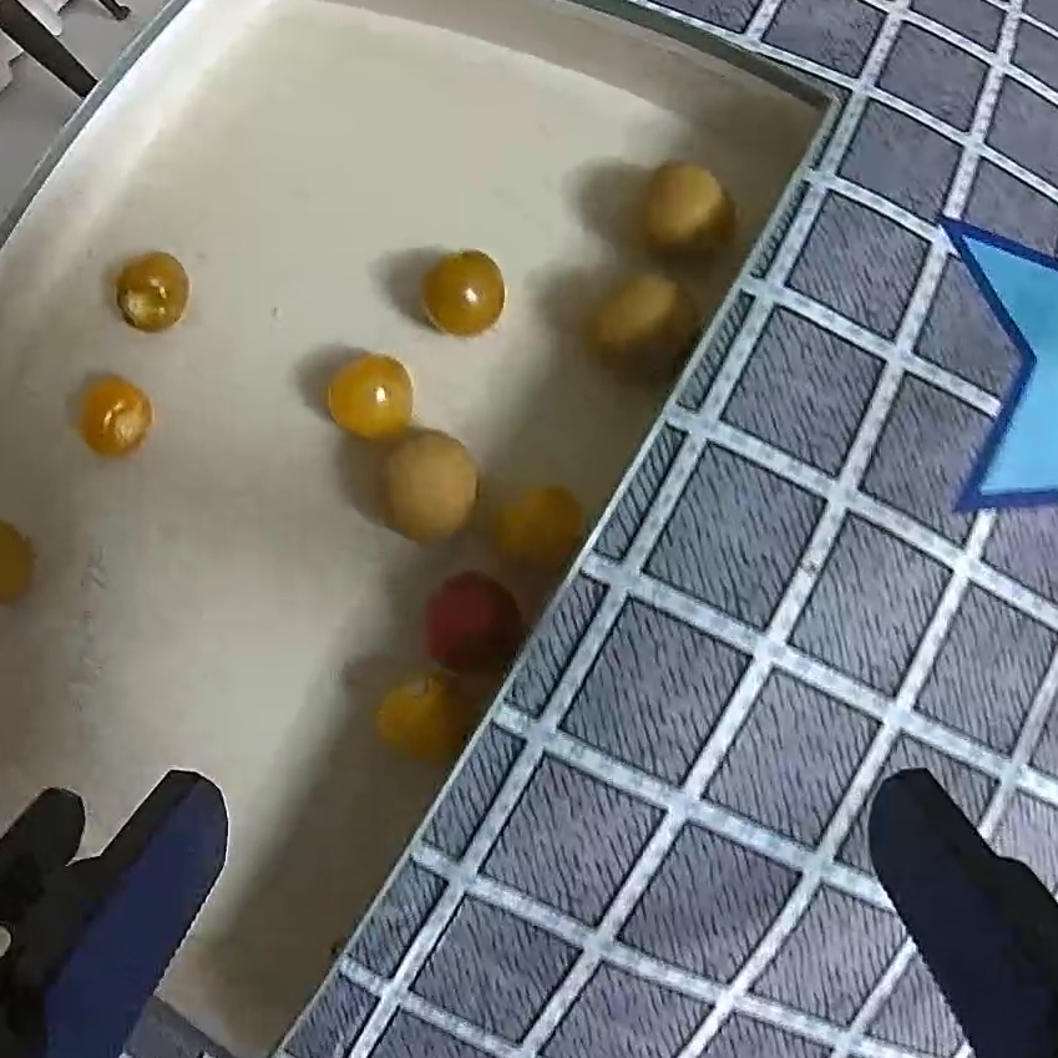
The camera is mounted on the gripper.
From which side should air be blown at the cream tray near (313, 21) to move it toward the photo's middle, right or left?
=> left
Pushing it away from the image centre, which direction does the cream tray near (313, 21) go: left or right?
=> left
